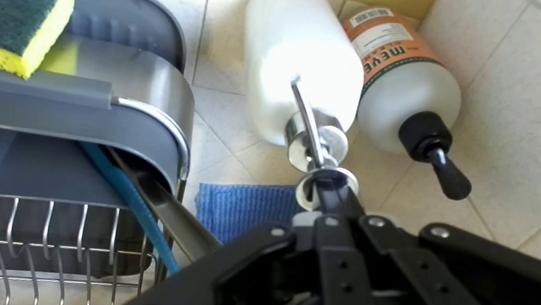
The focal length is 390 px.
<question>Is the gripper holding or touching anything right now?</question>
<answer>It seems to be at the shiny metal pump top of a white bottle, either gripping or touching it.</answer>
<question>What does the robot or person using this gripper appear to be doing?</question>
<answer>It appears to be grasping or pressing the metal pump of a white bottle next to a dish rack.</answer>
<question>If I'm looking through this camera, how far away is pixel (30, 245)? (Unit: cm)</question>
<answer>About 40.9 cm</answer>
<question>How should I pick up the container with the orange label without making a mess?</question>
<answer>Grip it around its body and keep it upright, without pressing down on the black pump.</answer>
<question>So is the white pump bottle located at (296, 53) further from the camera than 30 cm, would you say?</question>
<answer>No</answer>
